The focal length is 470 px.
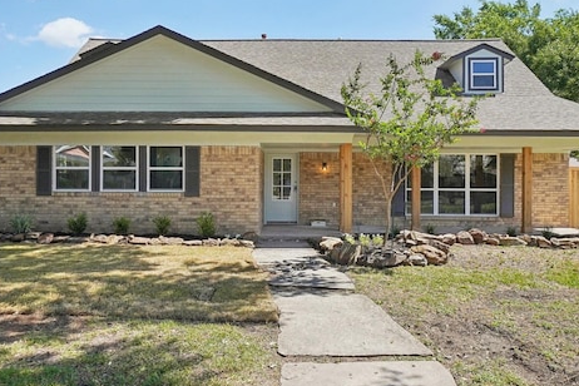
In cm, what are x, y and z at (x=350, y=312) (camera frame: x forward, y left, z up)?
(563, -72, -143)

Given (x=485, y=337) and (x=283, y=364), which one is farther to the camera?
(x=485, y=337)

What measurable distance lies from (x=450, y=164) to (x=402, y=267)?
20.8ft

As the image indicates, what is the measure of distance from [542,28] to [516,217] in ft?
63.3

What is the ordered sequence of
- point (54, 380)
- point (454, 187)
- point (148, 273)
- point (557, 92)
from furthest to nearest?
point (557, 92)
point (454, 187)
point (148, 273)
point (54, 380)

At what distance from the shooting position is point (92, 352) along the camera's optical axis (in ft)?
13.4

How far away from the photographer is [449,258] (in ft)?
30.1

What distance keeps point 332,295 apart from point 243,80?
7477mm

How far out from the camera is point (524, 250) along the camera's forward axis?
10.4 m

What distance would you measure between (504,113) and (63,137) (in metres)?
11.8

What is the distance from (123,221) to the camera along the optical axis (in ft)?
37.8

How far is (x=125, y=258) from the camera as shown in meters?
8.70

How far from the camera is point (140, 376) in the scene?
3635 mm

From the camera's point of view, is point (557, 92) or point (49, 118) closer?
point (49, 118)

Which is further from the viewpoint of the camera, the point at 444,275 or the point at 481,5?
the point at 481,5

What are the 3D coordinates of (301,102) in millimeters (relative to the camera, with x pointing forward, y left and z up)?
(12162, -308, 2390)

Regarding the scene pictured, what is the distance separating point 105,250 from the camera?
968cm

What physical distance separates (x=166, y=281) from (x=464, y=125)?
19.9 ft

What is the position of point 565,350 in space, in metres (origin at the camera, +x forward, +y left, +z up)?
(4.50, -2.62, -1.49)

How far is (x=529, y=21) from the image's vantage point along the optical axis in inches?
1253

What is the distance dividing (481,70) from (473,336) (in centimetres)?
1185

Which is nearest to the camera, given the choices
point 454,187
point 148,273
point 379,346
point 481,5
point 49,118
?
point 379,346

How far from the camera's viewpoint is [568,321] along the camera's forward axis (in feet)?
17.6
